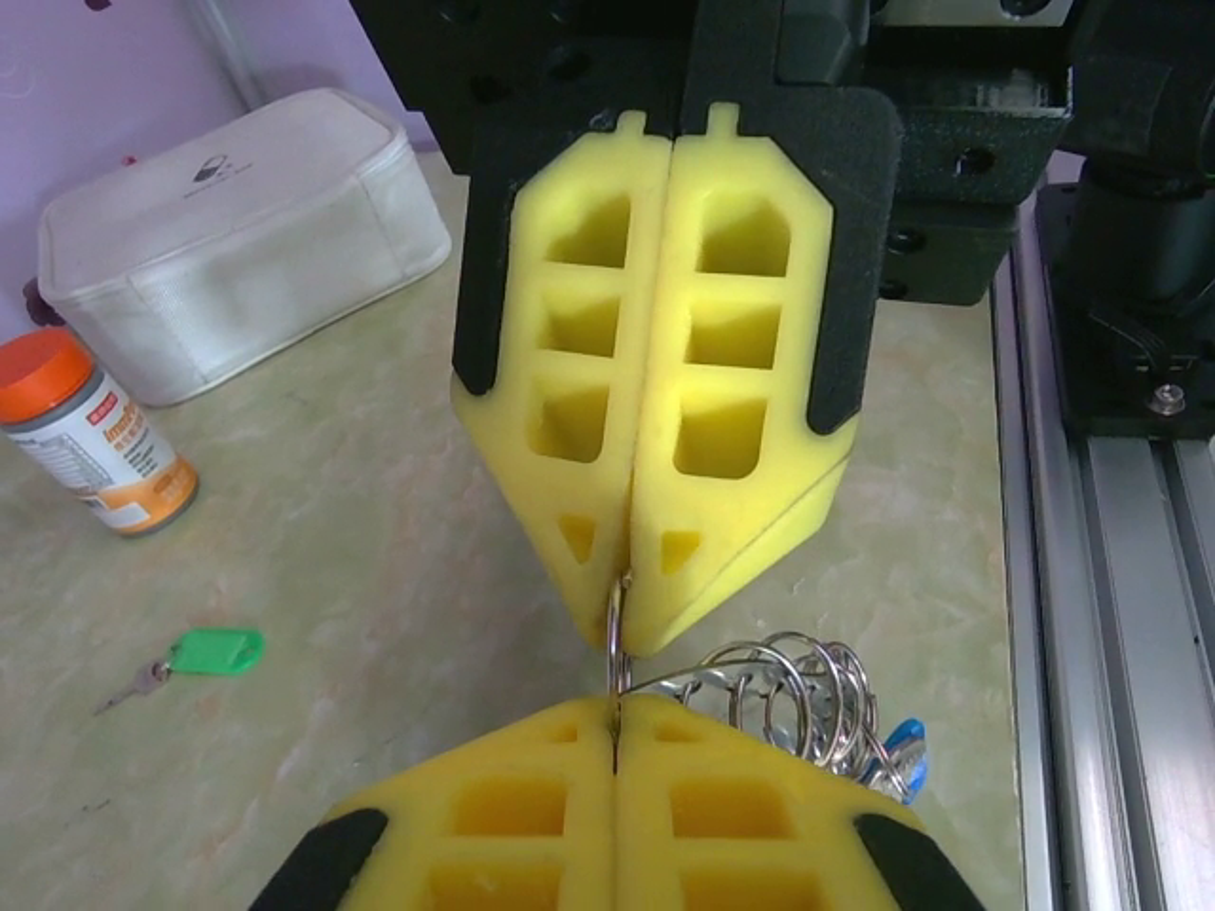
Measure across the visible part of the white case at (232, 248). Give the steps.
Physical size: about 24.4 cm
Edge pixels: (67, 322), (419, 165)
Size in pixels = sqrt((419 - 67)^2 + (322 - 165)^2) = 385 px
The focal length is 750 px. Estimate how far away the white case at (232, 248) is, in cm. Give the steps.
Distance from the camera = focal length * physical size / size in pixels = 750 * 24.4 / 385 = 47.5 cm
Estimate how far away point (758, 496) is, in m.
0.09
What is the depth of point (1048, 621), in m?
0.27
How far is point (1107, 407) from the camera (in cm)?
31.1
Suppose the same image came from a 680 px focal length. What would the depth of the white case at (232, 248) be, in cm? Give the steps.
Distance from the camera = focal length * physical size / size in pixels = 680 * 24.4 / 385 = 43.1 cm
